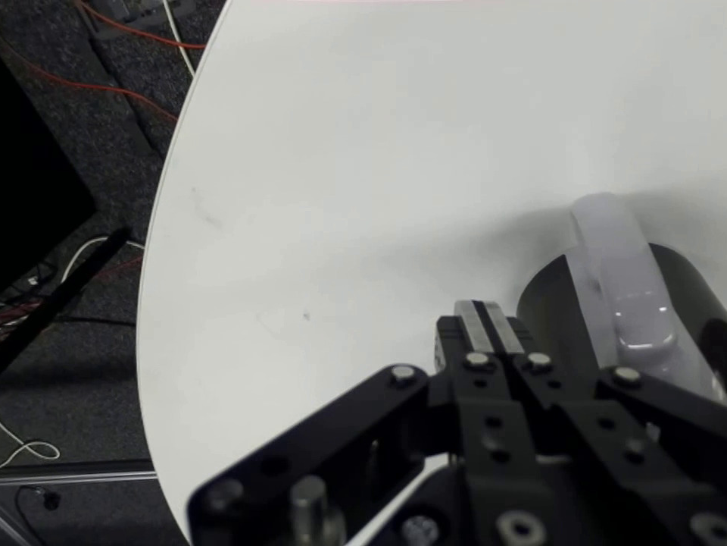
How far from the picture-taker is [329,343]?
1.001 ft

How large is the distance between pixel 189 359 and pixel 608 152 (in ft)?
0.82

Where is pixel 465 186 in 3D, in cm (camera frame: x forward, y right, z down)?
(23.8, 4.4, -3.8)

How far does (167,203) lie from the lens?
0.882 ft

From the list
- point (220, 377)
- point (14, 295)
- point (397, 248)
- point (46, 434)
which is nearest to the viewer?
point (397, 248)

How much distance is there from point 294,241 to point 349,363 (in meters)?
0.08

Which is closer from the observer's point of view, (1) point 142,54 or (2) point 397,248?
(2) point 397,248

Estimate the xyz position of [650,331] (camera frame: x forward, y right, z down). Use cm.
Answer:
(15.7, 8.3, 1.7)

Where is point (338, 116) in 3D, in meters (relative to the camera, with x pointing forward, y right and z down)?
(0.230, -0.010, -0.065)

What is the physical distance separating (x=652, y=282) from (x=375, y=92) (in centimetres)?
12.6

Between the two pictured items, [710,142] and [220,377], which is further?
[220,377]

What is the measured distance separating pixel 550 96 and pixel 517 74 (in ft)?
0.05

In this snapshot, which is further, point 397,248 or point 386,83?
point 397,248

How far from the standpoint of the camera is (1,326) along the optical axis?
1.39m

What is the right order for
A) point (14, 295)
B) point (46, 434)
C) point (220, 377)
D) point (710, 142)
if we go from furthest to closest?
point (46, 434) → point (14, 295) → point (220, 377) → point (710, 142)

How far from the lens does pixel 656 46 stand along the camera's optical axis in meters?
0.20

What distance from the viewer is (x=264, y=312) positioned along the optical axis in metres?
0.30

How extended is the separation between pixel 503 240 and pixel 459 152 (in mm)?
48

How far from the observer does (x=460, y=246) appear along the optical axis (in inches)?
10.07

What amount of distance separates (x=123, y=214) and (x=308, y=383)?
100.6 centimetres

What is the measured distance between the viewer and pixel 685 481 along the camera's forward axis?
0.09 metres

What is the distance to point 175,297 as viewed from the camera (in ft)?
1.00

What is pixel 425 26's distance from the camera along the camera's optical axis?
205 mm
